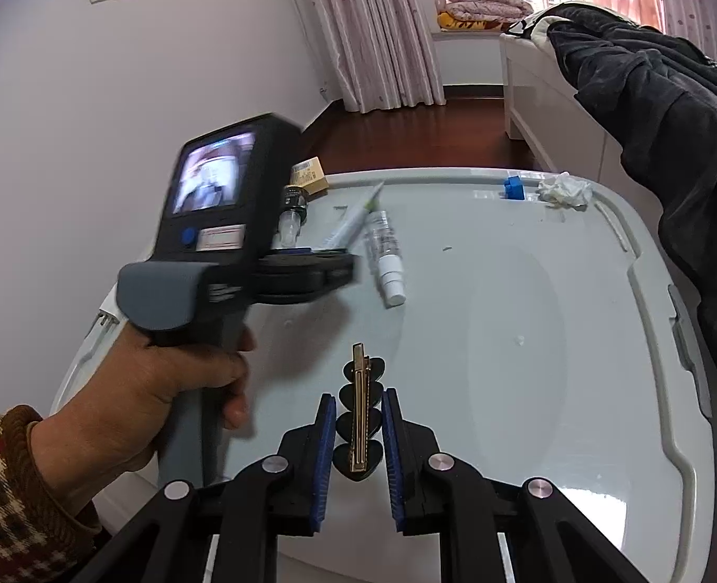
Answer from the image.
From the viewpoint of this photo, point (408, 392) is 192 mm away.
From the viewpoint of this photo, point (348, 308) is 251 mm away.
From the viewpoint of this photo, point (345, 202) is 354 mm away.
From the viewpoint of this photo, point (87, 240) is 500 mm away.
From the viewpoint of this photo, point (571, 89) is 426 mm away.
From the viewpoint of this photo, point (440, 318) is 224 mm away.
As the crow flies, point (540, 173) to point (345, 202) is 224 mm.
